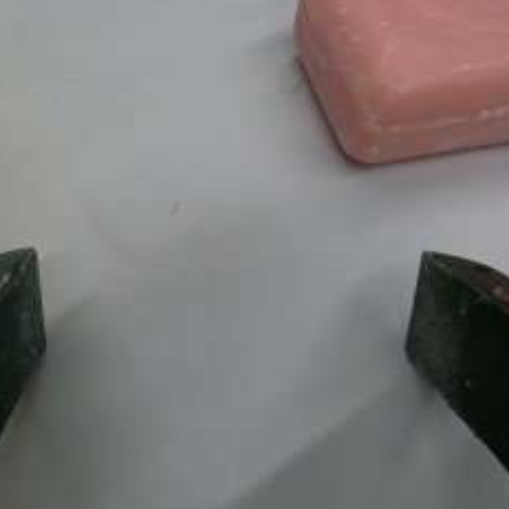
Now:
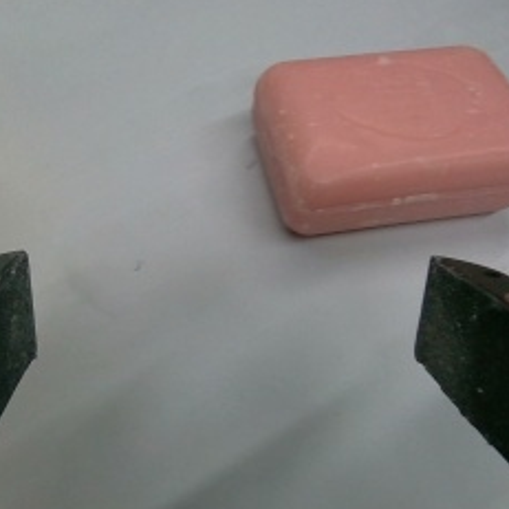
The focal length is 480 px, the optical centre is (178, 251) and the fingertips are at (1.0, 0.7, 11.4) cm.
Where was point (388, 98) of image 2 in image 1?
out of view
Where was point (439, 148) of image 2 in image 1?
out of view
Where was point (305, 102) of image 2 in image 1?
out of view
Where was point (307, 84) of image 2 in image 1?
out of view
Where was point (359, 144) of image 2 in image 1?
[442, 43]
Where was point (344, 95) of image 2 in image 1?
out of view
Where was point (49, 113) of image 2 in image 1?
[54, 41]
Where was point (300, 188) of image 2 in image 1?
[373, 100]
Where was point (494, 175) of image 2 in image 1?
out of view
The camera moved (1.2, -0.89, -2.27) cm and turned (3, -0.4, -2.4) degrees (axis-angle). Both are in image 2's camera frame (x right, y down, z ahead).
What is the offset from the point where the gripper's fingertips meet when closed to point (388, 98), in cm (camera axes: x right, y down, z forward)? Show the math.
In image 1: out of view, so can't triangulate
Estimated depth ~ 13.9 cm
Right of the camera = (x - centre x) * depth / focal length = (388 - 178) * 13.9 / 480 = 6.1 cm
Down from the camera = (y - centre y) * depth / focal length = (98 - 251) * 13.9 / 480 = -4.4 cm
From the fingertips = (right, down, depth) - fingertips = (6.1, -4.4, 13.9) - (1.0, 0.7, 11.4) = (5.1, -5.1, 2.5) cm
Would closing now pinch that exact spot? no
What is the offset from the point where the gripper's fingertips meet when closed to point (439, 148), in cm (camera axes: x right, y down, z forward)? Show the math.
In image 1: out of view, so can't triangulate
Estimated depth ~ 13.0 cm
Right of the camera = (x - centre x) * depth / focal length = (439 - 178) * 13.0 / 480 = 7.1 cm
Down from the camera = (y - centre y) * depth / focal length = (148 - 251) * 13.0 / 480 = -2.8 cm
From the fingertips = (right, down, depth) - fingertips = (7.1, -2.8, 13.0) - (1.0, 0.7, 11.4) = (6.1, -3.5, 1.6) cm
Would closing now pinch that exact spot? no
